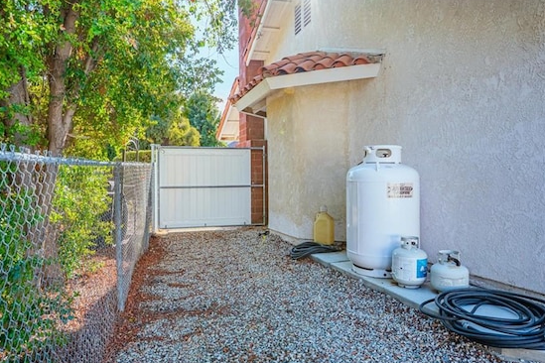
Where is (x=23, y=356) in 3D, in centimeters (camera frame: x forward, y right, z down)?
(279, -178, 125)

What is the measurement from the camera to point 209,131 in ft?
91.1

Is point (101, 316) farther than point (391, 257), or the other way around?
point (391, 257)

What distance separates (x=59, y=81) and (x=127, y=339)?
284 centimetres

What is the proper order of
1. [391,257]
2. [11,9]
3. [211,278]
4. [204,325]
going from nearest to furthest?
1. [11,9]
2. [204,325]
3. [391,257]
4. [211,278]

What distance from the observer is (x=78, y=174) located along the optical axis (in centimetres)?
444

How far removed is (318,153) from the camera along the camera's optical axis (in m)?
6.92

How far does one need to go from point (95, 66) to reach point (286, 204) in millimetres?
4316

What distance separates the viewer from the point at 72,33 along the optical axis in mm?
4049

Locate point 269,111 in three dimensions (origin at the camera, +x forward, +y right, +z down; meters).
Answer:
(8.68, -0.06, -1.59)

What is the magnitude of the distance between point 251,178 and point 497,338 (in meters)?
7.70

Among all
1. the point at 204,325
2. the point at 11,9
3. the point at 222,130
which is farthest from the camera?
the point at 222,130

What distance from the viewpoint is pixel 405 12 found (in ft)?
18.0

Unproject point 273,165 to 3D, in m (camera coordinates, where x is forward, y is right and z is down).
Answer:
(8.76, 0.03, -0.38)

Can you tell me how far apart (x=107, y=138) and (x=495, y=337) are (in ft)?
16.8

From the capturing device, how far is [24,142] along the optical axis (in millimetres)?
3879

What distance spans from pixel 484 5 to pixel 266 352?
171 inches

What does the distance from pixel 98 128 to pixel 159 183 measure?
4.52 m

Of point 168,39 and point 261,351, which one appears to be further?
point 168,39

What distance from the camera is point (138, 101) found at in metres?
4.85

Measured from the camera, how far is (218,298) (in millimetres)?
4666

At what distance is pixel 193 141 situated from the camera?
24174 mm

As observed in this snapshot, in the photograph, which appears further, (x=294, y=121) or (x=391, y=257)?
(x=294, y=121)
